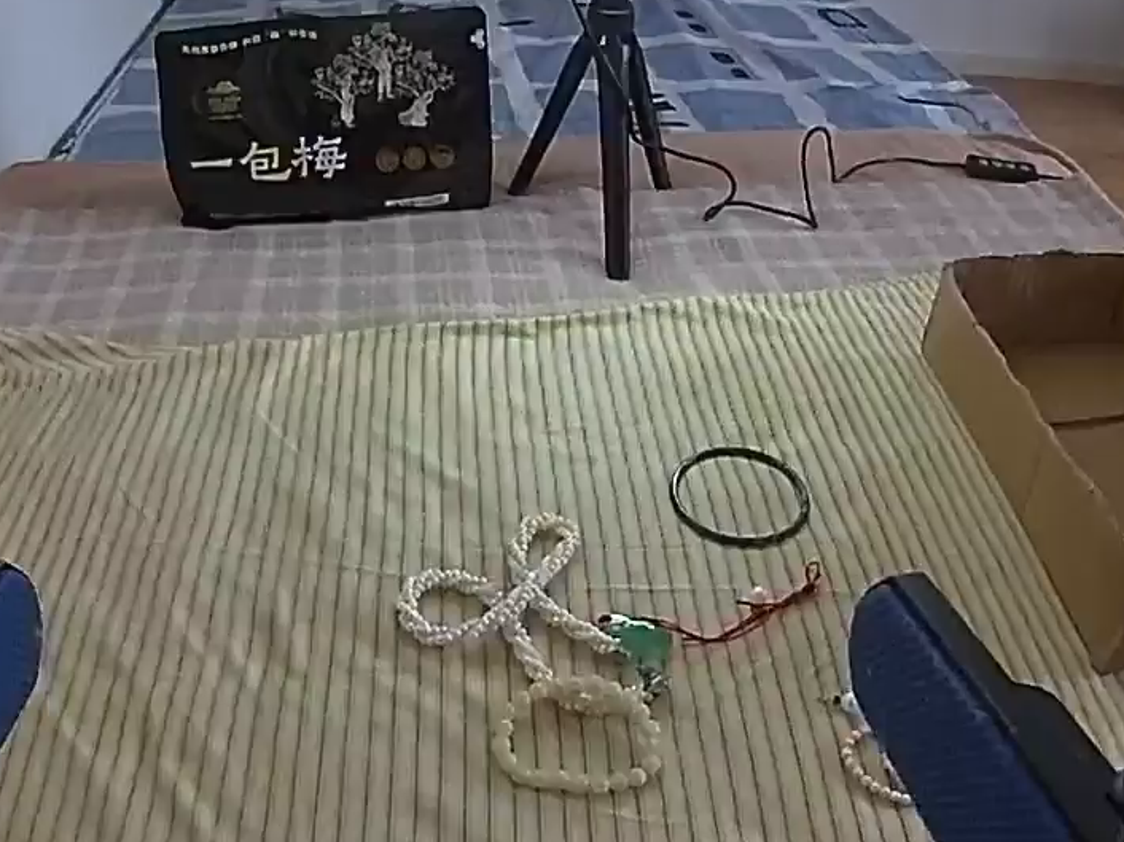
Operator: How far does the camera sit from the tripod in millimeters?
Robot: About 630 millimetres
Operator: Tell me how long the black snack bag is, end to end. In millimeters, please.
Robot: About 233 millimetres
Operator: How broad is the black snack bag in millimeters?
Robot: About 144 millimetres
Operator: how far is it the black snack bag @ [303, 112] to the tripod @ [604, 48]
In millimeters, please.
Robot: About 212 millimetres
